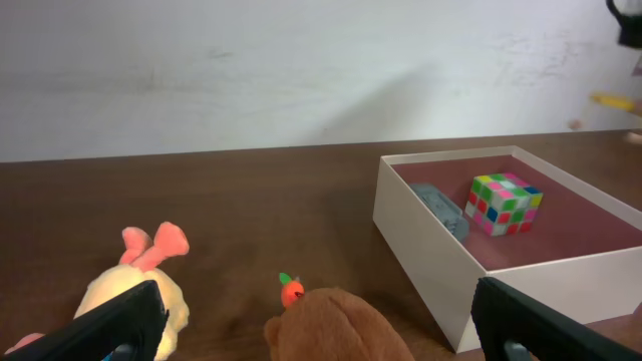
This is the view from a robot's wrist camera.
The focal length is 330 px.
Does the spot at pixel [139, 213] fall at a range of less than 900 millimetres from the camera? yes
Please verify whether the lens is less than 400 millimetres from the spot at pixel [250, 14]. no
So how far away from us is the spot at pixel [43, 257] in this picture? [mm] No need to be exact. Say it as you would aloud. three hundred fifty-three millimetres
What distance separates the spot at pixel [558, 254] from the camera? [mm] No need to be exact. Say it as you would aloud. three hundred seventy millimetres
Would you say the spot at pixel [102, 63] sits under 900 millimetres away from the camera? yes
